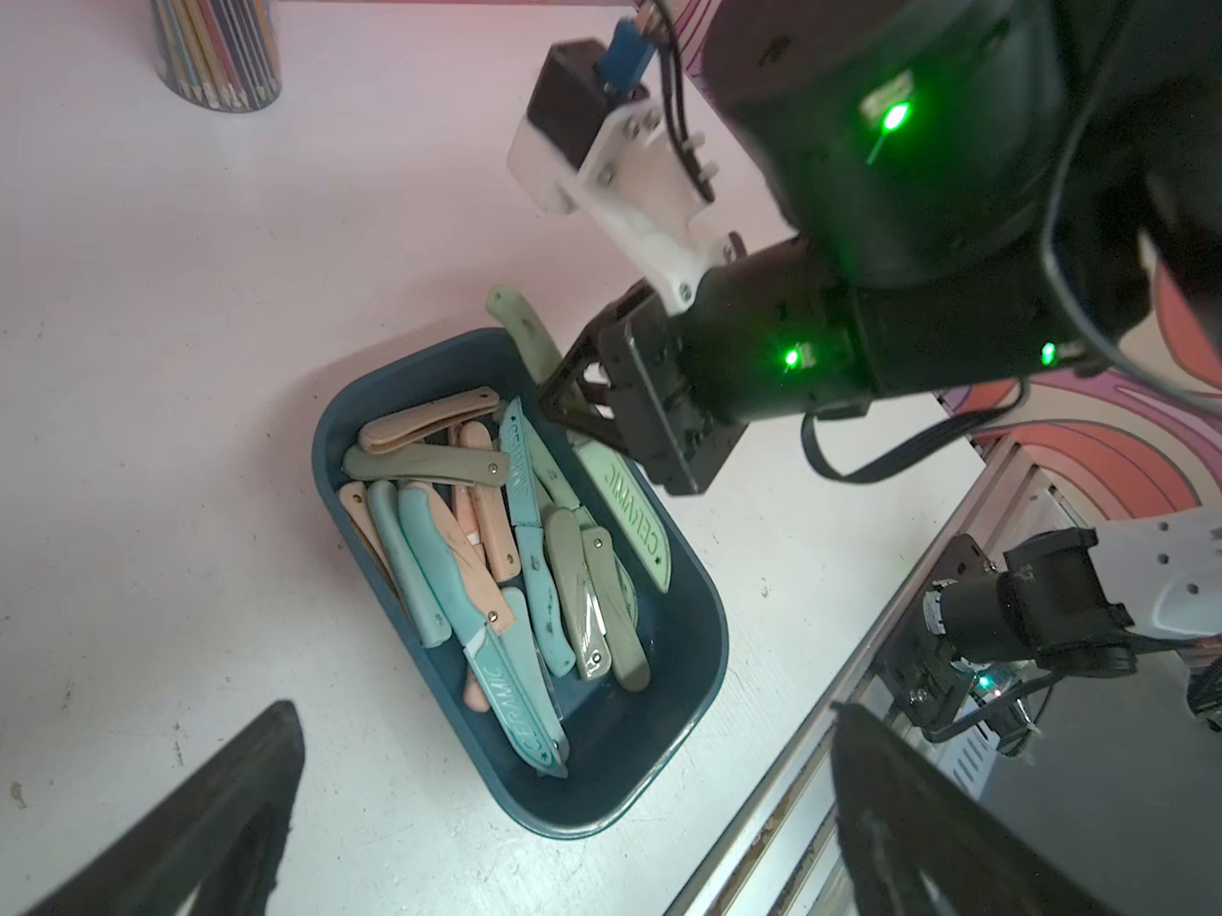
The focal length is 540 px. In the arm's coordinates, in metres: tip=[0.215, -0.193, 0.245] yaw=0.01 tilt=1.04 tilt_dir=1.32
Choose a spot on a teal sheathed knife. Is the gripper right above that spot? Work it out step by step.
Teal sheathed knife: at (485, 651)
Spot straight below the gripper: (388, 745)
Offset right in the picture ≈ 0.042 m
Offset up in the picture ≈ 0.042 m
Picture right, in the arm's axes = (cos(yaw), sin(yaw)) = (cos(0.01), sin(0.01)) = (1.000, 0.010)
Picture up, in the arm's axes = (-sin(yaw), cos(yaw)) = (-0.010, 1.000)
Move = offset right × picture right + offset up × picture up = 0.042 × (1.000, 0.010) + 0.042 × (-0.010, 1.000) = (0.042, 0.042) m
Goal = tip + move = (0.215, -0.193) + (0.042, 0.042) = (0.257, -0.151) m
Length of the move = √(0.042² + 0.042²) = 0.059 m
Lined up (within 0.02 m)? 0.059 ≥ 0.02, so no
